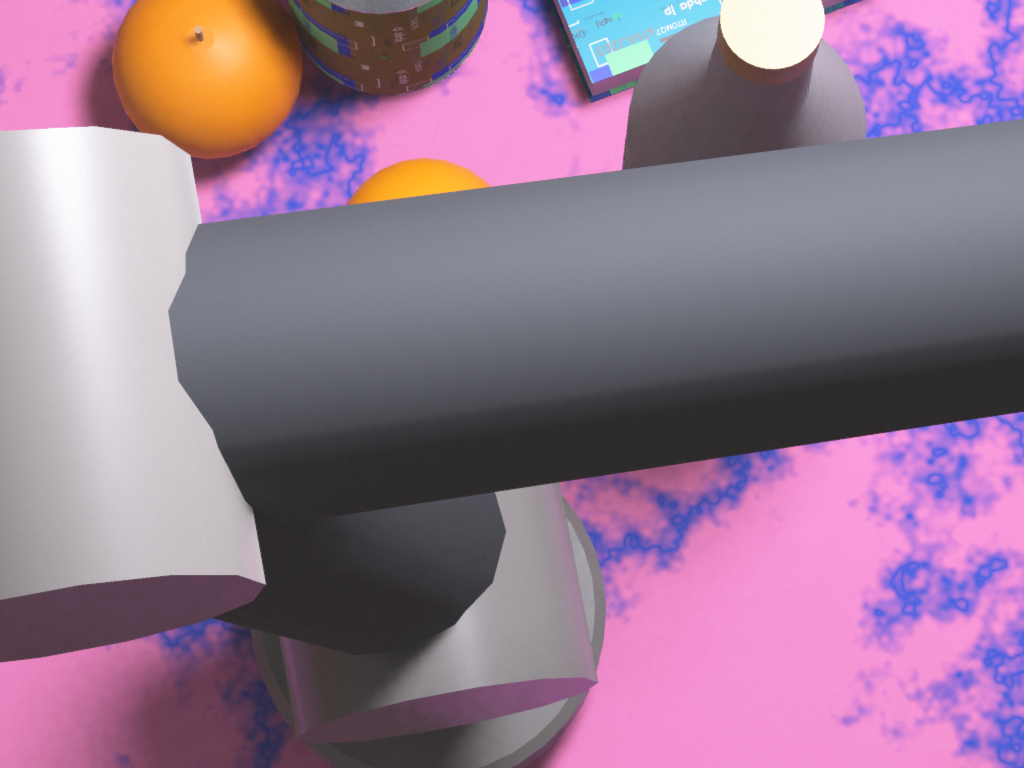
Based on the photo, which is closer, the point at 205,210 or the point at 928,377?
the point at 928,377

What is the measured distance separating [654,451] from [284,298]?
0.331 ft

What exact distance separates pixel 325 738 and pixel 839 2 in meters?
0.37

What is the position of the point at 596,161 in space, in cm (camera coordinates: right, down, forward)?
(3.1, -8.2, 135.8)

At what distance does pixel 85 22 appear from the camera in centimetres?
136.9

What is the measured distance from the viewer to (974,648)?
1321 mm

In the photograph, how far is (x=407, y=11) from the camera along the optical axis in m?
1.26

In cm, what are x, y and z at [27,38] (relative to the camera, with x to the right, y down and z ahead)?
(-18.0, -12.9, 136.7)

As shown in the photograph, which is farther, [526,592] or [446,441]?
[526,592]

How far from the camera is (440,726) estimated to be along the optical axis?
1.19 metres

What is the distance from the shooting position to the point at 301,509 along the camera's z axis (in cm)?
85.3

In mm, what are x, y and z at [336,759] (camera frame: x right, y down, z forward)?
(-61, 131, 1281)

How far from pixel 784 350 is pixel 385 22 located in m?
0.43

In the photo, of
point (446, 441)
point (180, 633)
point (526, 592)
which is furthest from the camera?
point (180, 633)

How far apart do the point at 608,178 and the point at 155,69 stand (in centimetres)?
45.5

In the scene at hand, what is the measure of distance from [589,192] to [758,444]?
0.07m

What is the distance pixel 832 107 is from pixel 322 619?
244 mm

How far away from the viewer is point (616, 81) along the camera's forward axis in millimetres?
1355

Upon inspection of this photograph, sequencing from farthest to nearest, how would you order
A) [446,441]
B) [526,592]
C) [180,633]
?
1. [180,633]
2. [526,592]
3. [446,441]

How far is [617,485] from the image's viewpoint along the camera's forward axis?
133.3 centimetres

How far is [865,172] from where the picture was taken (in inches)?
34.79

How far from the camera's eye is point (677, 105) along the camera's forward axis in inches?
44.69

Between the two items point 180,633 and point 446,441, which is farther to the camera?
point 180,633
